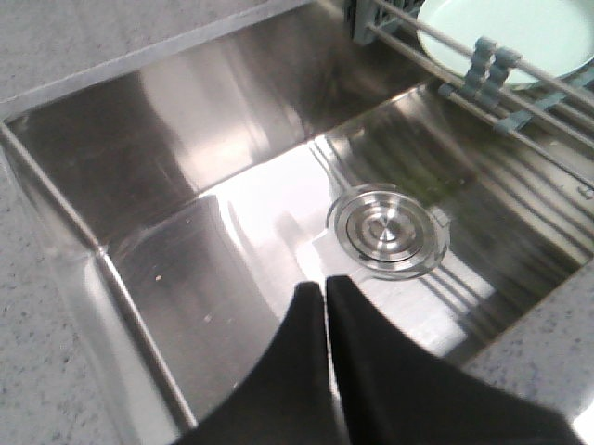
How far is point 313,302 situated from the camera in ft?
0.344

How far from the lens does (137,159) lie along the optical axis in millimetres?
456

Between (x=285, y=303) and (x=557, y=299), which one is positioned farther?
(x=285, y=303)

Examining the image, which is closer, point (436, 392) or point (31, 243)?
point (436, 392)

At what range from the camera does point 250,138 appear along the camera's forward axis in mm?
529

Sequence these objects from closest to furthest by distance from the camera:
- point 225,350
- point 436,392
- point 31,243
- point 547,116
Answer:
point 436,392, point 31,243, point 547,116, point 225,350

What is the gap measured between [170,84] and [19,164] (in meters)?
0.143

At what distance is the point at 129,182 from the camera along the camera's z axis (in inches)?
18.43

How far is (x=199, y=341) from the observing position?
42.7 centimetres

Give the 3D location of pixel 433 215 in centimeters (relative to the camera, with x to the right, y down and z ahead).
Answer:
(16.6, 1.5, 51.8)

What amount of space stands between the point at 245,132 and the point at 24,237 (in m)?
0.287

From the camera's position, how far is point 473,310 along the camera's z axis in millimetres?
451

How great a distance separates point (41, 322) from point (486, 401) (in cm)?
24.0

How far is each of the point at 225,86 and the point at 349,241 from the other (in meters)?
0.209

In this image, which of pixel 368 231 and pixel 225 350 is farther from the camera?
pixel 368 231

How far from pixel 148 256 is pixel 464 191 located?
367 millimetres

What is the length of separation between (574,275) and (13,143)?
15.62 inches

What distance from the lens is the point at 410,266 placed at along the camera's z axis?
48.0 centimetres

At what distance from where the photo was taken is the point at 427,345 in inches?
16.99

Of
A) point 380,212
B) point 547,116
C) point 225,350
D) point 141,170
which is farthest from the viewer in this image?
point 380,212

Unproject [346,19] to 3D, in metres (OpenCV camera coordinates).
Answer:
(0.065, -0.199, 0.499)

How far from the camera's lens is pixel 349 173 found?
1.822 feet

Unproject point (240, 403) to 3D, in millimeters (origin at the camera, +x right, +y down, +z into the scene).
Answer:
(-7, 29, 66)
